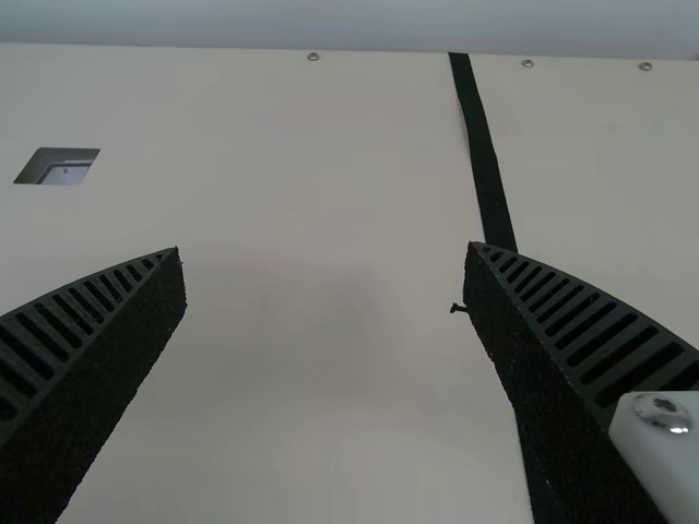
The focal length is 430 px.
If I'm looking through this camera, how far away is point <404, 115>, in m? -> 0.446 m
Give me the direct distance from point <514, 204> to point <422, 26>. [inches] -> 12.0 in
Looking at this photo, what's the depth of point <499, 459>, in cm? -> 24.9 cm
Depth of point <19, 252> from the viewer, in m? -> 0.340 m
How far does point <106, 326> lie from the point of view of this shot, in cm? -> 8.5 cm
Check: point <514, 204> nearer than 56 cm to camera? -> Yes
